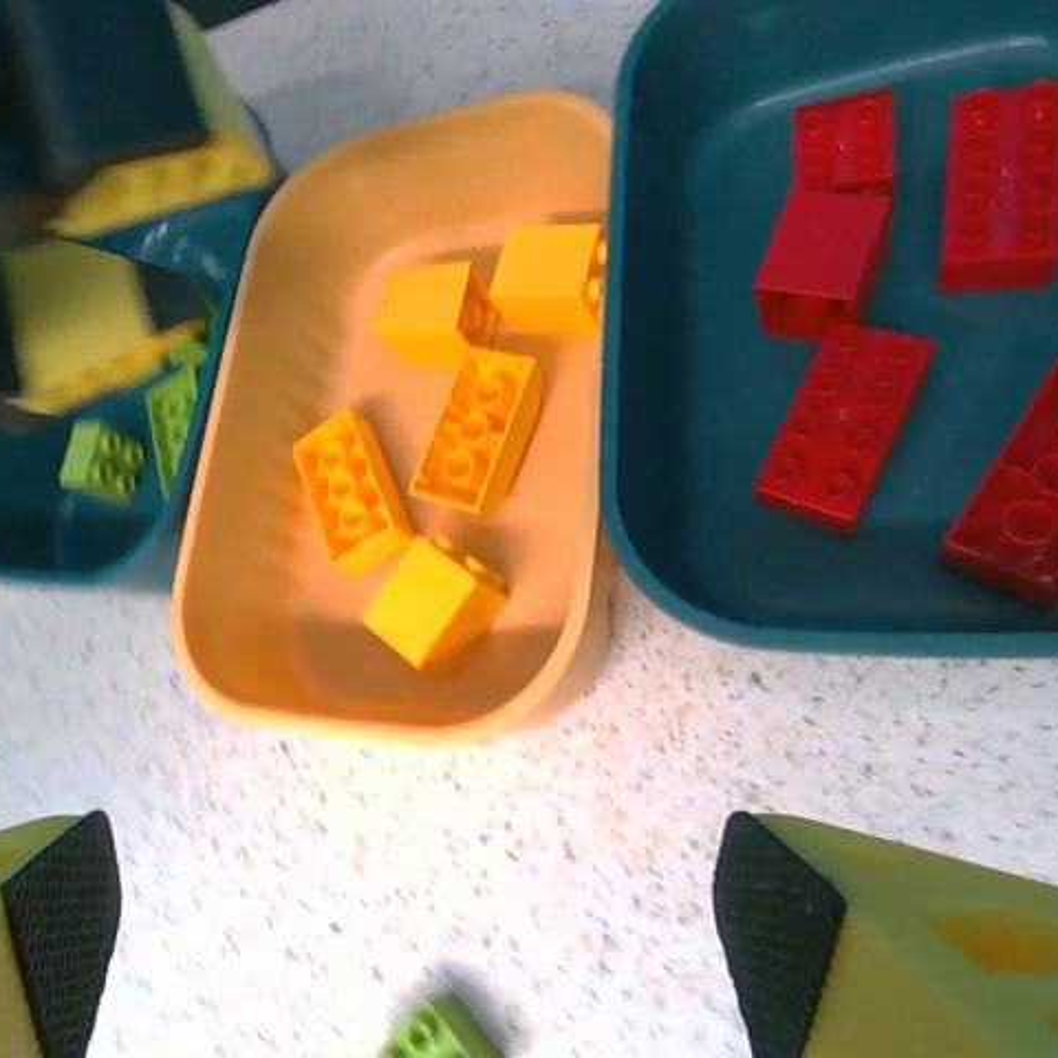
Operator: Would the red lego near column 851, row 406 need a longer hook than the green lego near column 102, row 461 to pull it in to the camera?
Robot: No.
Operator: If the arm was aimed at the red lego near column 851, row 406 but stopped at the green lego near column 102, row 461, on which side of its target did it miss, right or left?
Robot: Left.
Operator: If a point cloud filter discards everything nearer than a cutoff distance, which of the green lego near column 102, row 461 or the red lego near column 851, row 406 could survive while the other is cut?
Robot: The green lego.
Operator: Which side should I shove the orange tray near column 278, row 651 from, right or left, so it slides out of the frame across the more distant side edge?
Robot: Left.
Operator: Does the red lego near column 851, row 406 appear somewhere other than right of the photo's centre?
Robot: No.
